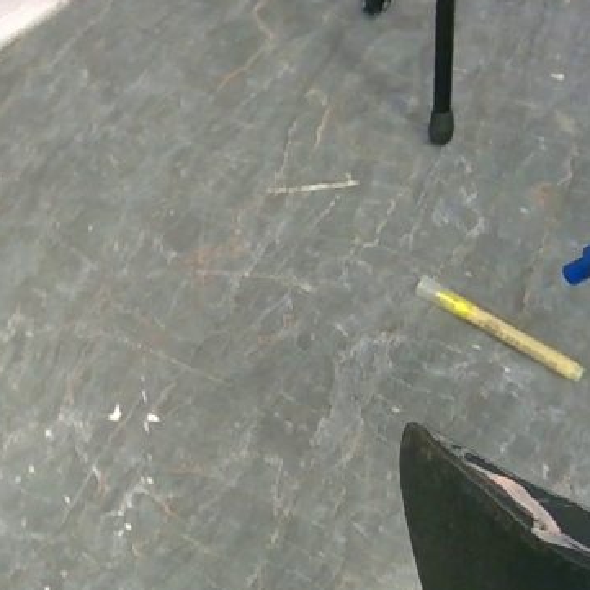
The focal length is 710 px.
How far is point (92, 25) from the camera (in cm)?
63.8
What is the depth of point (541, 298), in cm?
48.4
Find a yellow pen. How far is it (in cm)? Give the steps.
Position in the image: (429, 288)
Endpoints: (419, 284), (580, 374)
Size in the image = √((580 - 419)² + (374 - 284)²) = 184 px
Actual size ≈ 11.7 cm
Distance from the camera = focal length · actual size / size in the image = 710 · 11.7 / 184 = 45.1 cm
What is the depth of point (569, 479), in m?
0.429
